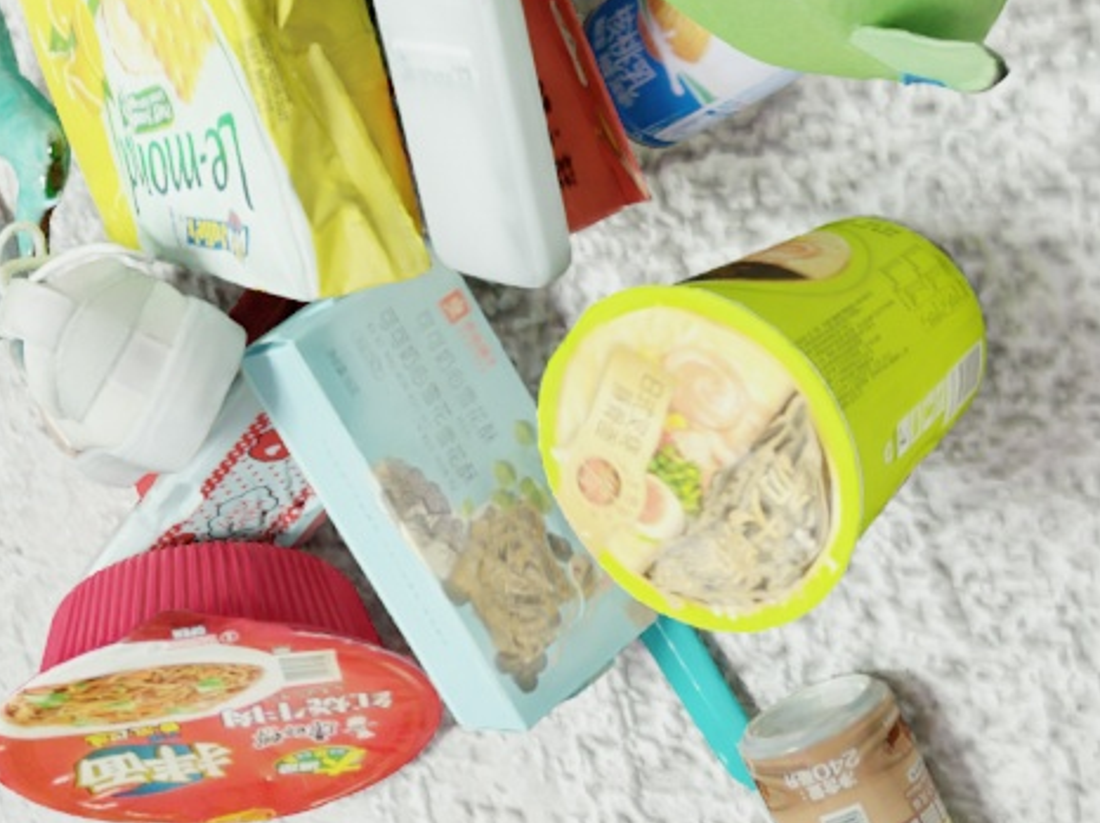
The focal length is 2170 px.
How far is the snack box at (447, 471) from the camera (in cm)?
80.0
